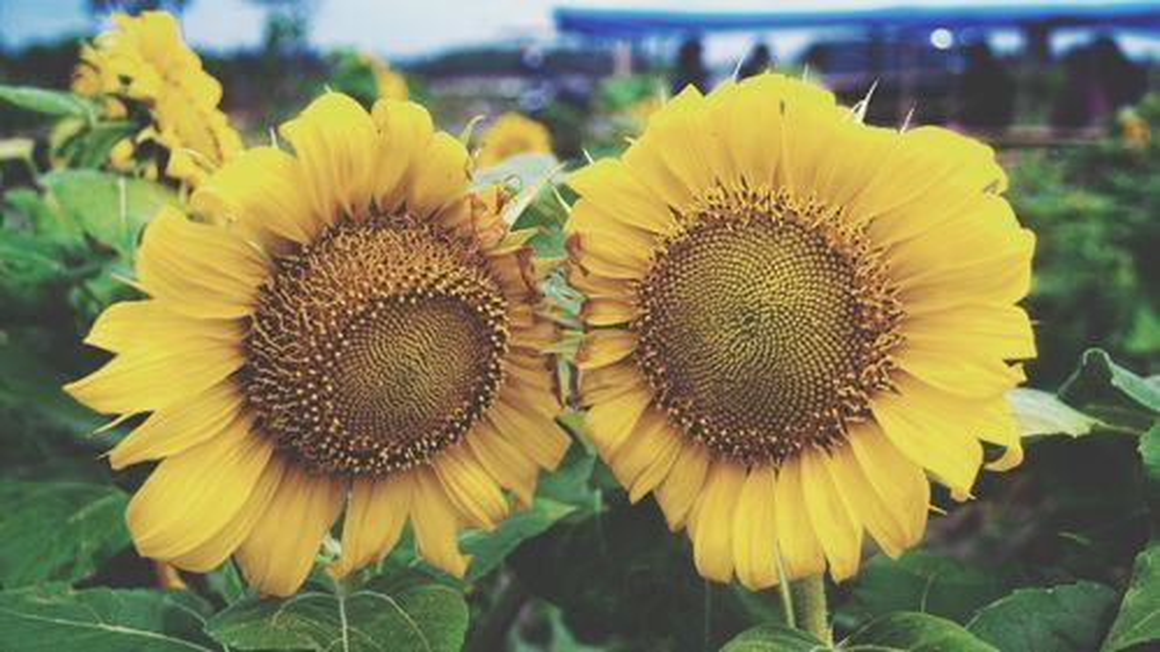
Q: Depth to the yellow petal near (156, 377), please. Answer in centimeters.
A: I'd estimate 75.7cm.
Q: Distance of the sunflower near (796, 326) relative to the sunflower petal near (291, 530)? Answer in centimeters.
A: Close to 20.9cm.
Q: what is distance of the sunflower petal near (291, 530) to the camera
Answer in centimeters.
A: Maybe 79.1cm.
